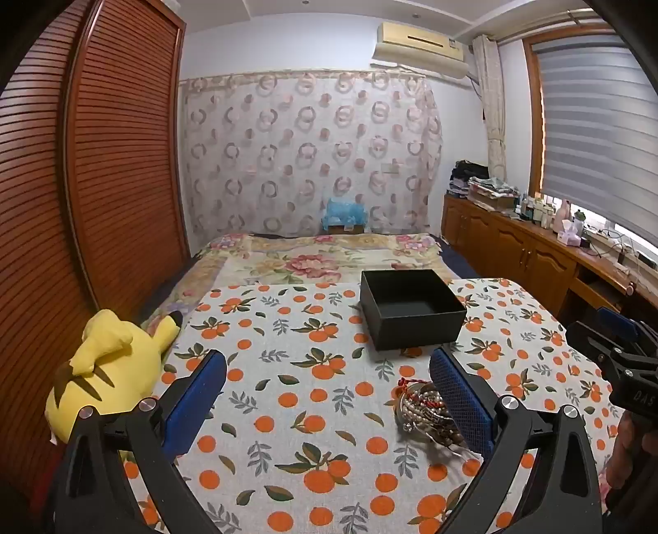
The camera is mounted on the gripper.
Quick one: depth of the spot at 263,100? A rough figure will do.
Roughly 5 feet.
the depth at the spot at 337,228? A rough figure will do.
Roughly 7 feet.
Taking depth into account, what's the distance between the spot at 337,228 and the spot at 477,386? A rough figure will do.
Roughly 7 feet.
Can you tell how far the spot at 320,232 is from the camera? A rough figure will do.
Roughly 7 feet.
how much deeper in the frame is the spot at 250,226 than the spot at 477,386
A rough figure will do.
Roughly 7 feet.
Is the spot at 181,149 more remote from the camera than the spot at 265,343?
Yes.
